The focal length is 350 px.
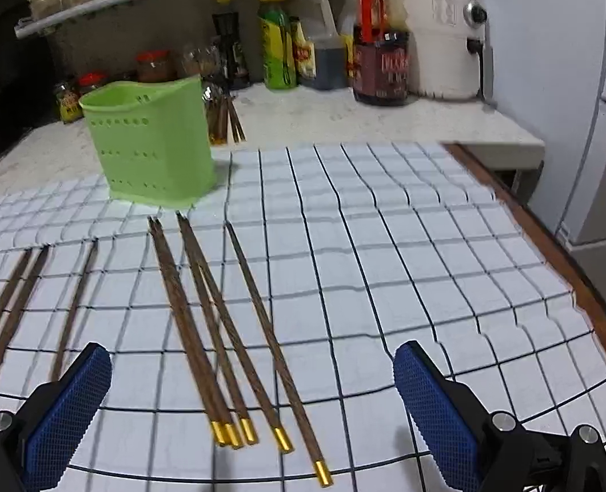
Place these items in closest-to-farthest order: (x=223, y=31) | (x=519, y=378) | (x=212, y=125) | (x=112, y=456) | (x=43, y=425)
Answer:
(x=43, y=425) → (x=112, y=456) → (x=519, y=378) → (x=212, y=125) → (x=223, y=31)

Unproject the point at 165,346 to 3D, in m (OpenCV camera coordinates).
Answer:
(-0.100, 0.075, 0.238)

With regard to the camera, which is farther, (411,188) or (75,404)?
(411,188)

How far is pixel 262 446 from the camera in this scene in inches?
7.24

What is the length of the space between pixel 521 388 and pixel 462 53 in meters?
0.68

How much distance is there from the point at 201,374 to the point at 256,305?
0.233 ft

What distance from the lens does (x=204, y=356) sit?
231 mm

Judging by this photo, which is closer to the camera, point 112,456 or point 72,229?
point 112,456

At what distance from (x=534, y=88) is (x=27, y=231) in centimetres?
91.5

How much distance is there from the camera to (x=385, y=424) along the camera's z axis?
0.630ft

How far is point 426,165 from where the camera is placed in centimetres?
45.5

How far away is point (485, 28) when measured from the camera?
629 mm

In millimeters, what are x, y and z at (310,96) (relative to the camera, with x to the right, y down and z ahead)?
(22, -319, 708)

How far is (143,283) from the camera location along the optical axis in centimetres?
28.8

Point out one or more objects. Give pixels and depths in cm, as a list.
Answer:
- white appliance (447, 35): 59.0 cm
- green perforated utensil holder (151, 145): 33.6 cm

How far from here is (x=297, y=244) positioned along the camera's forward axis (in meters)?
0.33

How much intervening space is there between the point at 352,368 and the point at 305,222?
0.17m

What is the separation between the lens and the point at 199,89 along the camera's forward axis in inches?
13.54
